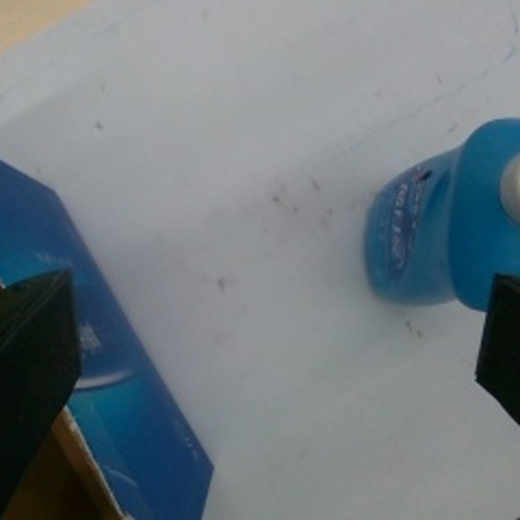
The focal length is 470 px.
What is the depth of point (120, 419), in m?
0.241
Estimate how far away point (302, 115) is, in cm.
36.2
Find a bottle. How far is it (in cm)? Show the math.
Position in the image: (479, 215)
Edge pixels: (479, 308), (491, 123)
Size in the image = √((491 - 479)² + (308 - 123)²) = 185 px
Actual size ≈ 8.0 cm
Distance = focal length × actual size / size in the image = 470 × 8.0 / 185 = 20.3 cm
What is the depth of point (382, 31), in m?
0.363
